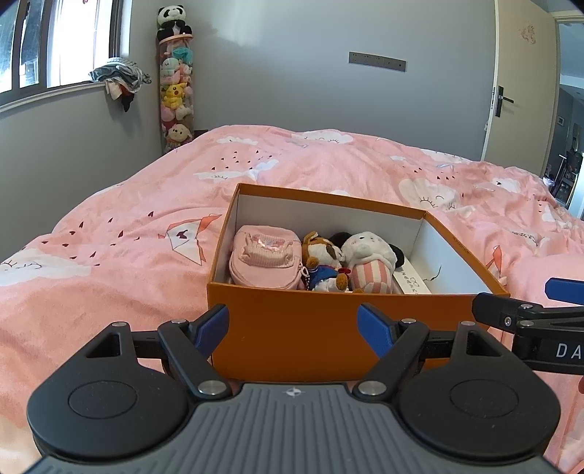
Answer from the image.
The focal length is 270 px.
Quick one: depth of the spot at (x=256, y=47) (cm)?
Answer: ~158.9 cm
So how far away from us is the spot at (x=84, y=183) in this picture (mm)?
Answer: ~1164 mm
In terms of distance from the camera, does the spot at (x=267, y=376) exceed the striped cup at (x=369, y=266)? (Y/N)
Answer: N
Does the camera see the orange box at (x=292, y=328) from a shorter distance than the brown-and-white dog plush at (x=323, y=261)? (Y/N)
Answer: Y
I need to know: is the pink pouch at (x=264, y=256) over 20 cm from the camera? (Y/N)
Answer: Y
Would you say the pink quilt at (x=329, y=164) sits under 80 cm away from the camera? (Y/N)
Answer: Y
